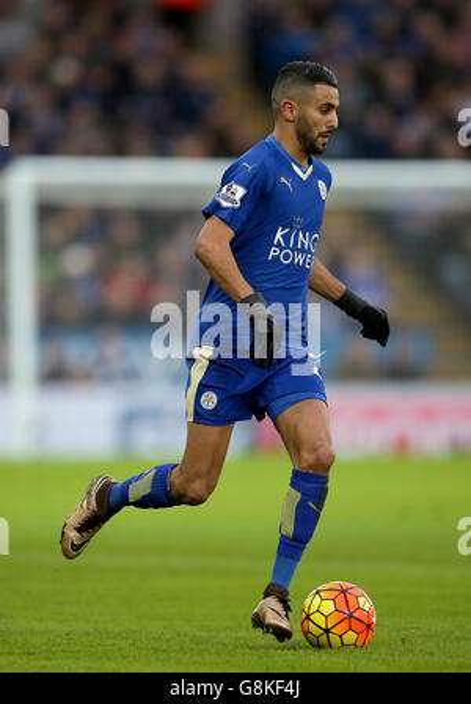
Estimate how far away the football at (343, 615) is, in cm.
1267.2
